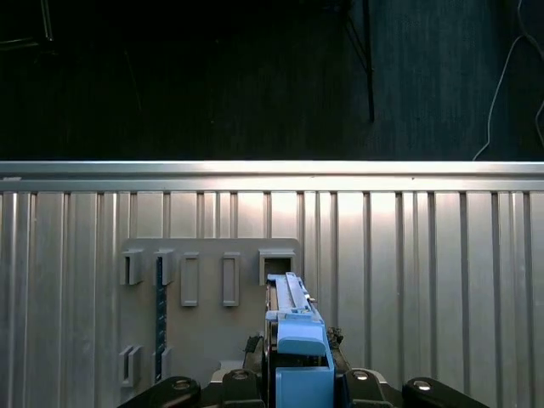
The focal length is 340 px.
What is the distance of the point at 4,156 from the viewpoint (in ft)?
3.88

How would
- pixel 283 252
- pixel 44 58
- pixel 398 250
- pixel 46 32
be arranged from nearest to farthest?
pixel 283 252, pixel 398 250, pixel 46 32, pixel 44 58

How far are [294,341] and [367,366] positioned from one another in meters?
0.32

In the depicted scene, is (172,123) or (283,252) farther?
(172,123)

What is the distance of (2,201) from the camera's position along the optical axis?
1.282 ft

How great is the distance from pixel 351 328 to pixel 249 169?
0.22 m

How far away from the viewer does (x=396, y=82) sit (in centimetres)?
121.7

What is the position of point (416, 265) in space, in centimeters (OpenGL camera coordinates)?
(17.3, -6.9, -40.1)

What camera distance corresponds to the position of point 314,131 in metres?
1.20

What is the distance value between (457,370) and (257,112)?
99.9 centimetres

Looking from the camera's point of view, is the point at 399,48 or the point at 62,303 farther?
the point at 399,48

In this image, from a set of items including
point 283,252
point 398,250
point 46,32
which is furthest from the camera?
point 46,32

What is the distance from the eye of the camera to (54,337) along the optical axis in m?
0.39

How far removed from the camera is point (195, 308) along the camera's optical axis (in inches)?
15.08

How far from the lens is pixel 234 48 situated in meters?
1.21

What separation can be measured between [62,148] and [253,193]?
3.579 feet

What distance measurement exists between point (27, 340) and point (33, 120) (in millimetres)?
1094

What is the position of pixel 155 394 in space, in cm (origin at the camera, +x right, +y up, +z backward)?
(-3.4, -5.4, -9.6)

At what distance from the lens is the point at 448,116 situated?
121.9cm

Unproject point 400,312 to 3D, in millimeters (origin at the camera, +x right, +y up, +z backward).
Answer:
(153, -125, -399)

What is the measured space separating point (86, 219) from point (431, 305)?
16.60 inches

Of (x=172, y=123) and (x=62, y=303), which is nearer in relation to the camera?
(x=62, y=303)

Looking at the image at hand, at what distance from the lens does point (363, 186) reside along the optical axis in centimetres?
40.2
